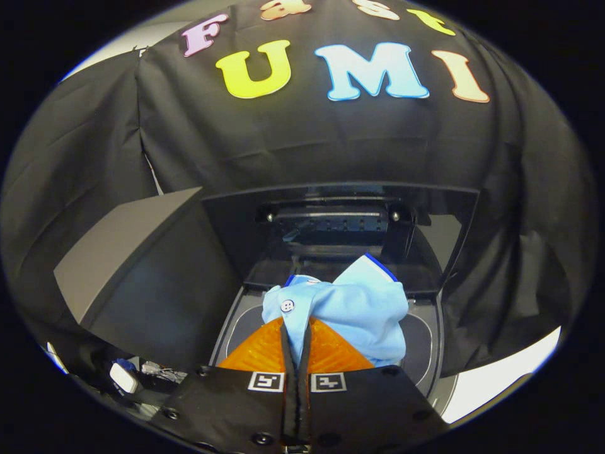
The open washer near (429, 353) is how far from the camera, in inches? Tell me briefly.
From the viewpoint of this photo, the open washer near (429, 353) is 7.6 inches away.
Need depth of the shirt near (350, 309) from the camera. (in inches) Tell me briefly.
The camera sees the shirt near (350, 309) at a depth of 5.2 inches.
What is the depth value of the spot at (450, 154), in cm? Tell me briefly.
From the viewpoint of this photo, the spot at (450, 154) is 55.4 centimetres away.
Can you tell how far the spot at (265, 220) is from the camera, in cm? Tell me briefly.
Looking through the camera, the spot at (265, 220) is about 28.0 centimetres away.
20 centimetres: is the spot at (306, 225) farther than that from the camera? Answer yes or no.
yes
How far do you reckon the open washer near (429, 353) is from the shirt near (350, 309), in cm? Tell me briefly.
The distance separating the open washer near (429, 353) and the shirt near (350, 309) is roughly 21.0 centimetres.
